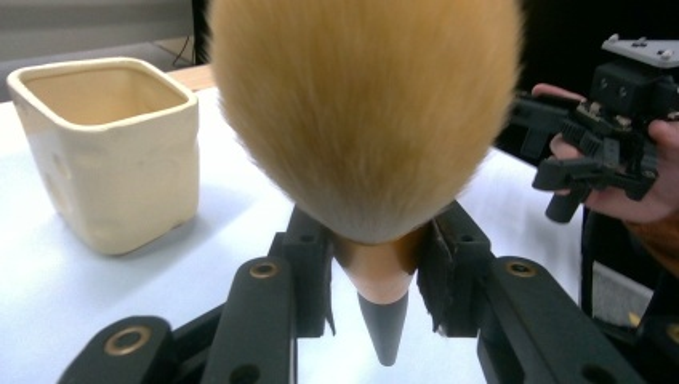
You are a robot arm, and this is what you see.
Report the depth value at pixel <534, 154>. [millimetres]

Pixel <534, 154> sits about 328 millimetres away.

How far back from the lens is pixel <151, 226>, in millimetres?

Its depth is about 250 millimetres.

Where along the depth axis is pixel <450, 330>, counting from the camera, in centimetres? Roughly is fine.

Approximately 8 centimetres.

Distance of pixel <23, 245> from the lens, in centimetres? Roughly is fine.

Approximately 24 centimetres.

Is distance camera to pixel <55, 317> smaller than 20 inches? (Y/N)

Y.

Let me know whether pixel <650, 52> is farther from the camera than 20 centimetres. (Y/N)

Y.

